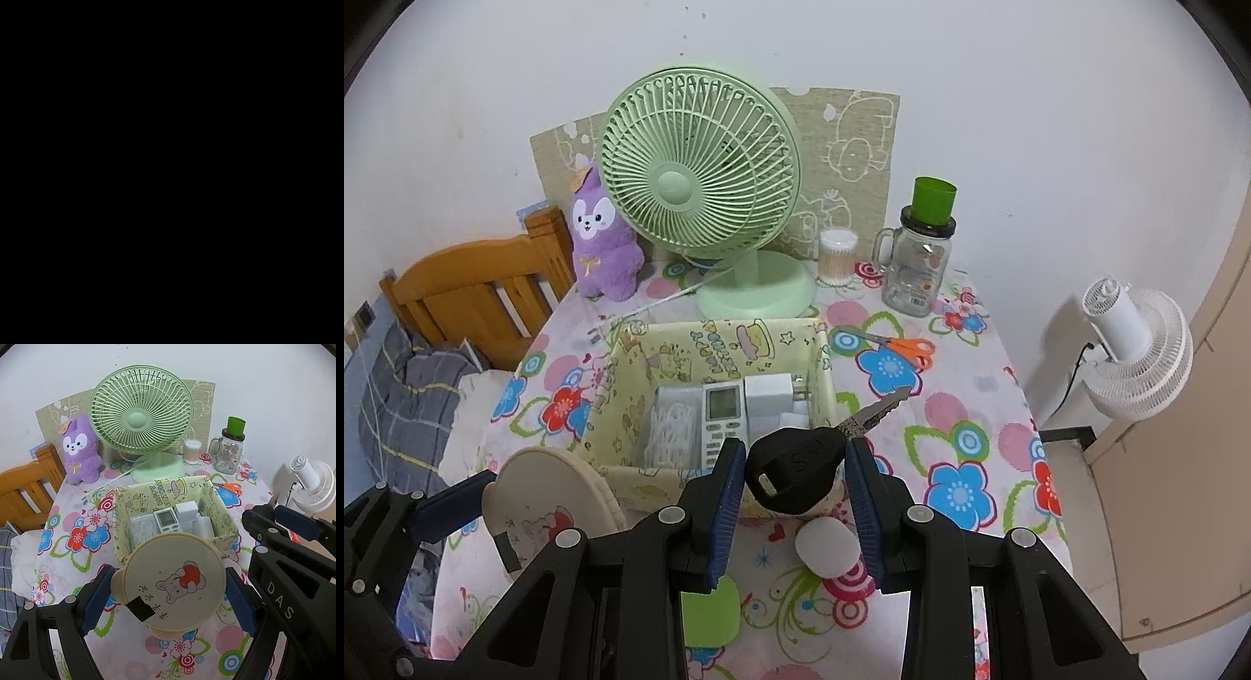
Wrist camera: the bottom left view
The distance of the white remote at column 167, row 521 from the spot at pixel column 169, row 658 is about 0.27 m.
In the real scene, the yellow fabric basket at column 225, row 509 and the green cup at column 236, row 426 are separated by 0.27 m, point to point.
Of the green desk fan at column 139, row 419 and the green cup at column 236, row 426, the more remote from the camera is the green cup.
